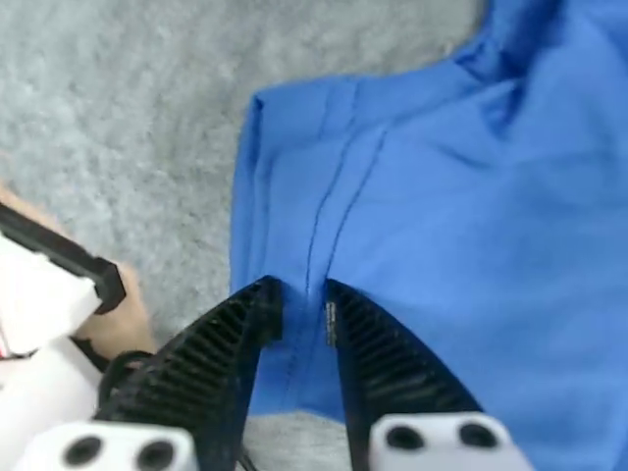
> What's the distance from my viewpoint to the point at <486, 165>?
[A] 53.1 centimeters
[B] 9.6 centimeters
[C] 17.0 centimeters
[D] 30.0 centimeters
[B]
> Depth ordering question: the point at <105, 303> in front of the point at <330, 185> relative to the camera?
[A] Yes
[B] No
[B]
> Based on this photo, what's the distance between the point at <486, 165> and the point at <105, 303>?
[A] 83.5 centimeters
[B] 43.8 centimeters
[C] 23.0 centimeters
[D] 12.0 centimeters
[D]
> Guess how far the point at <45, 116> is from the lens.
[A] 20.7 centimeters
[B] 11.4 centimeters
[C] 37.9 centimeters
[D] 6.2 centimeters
[B]
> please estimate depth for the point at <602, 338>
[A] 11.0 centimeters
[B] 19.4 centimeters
[A]
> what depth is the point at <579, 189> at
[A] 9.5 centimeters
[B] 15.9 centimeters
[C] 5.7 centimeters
[A]
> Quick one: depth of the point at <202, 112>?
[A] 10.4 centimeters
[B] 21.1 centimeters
[A]
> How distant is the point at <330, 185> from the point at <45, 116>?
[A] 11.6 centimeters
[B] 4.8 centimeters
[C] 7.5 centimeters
[C]
